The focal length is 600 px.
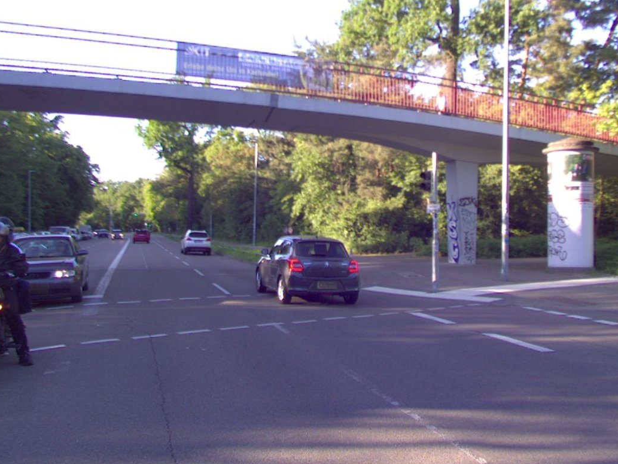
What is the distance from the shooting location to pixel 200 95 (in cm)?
1799

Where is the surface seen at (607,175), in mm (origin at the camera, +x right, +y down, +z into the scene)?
(14499, -2641, 28647)

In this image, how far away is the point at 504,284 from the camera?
15671 mm

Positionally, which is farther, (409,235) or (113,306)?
(409,235)

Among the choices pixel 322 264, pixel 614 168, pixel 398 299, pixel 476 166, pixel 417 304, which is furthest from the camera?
pixel 614 168

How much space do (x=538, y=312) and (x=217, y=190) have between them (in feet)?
174

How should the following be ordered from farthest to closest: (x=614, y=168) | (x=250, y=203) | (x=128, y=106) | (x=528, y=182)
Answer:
(x=250, y=203), (x=528, y=182), (x=614, y=168), (x=128, y=106)

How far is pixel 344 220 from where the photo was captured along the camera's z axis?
108 ft

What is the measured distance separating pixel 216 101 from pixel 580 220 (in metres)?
11.8

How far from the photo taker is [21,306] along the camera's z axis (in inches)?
282

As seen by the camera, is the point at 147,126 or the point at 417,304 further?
the point at 147,126

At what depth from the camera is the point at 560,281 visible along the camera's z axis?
16.2m

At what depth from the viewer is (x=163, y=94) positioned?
17768mm

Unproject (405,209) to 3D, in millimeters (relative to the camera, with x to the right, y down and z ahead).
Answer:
(5342, -1219, 32967)

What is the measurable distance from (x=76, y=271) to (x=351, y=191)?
22827 mm

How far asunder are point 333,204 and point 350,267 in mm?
22814

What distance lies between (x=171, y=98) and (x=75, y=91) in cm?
274

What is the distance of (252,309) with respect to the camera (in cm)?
1129

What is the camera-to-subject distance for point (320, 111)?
1943cm

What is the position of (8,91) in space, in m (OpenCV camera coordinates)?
(-8.58, -3.91, 17.18)

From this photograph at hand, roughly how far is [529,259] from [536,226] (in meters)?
9.77

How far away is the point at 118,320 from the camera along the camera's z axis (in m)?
9.69

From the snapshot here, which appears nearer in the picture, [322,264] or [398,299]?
[322,264]
